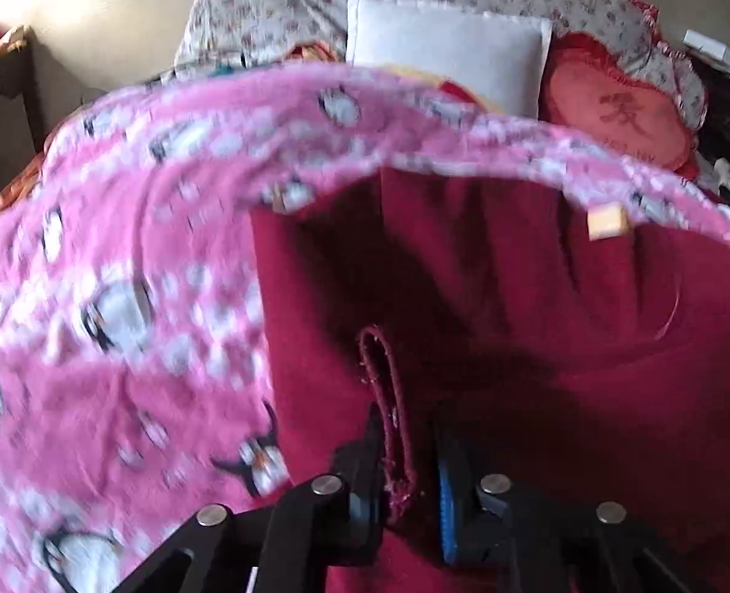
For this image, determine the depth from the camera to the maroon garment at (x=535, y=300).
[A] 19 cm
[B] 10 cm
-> A
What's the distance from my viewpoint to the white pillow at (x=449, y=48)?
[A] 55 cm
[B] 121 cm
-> A
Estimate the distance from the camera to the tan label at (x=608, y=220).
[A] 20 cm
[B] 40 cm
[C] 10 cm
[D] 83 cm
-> A
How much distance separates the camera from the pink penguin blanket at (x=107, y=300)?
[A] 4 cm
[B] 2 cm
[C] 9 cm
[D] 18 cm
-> D
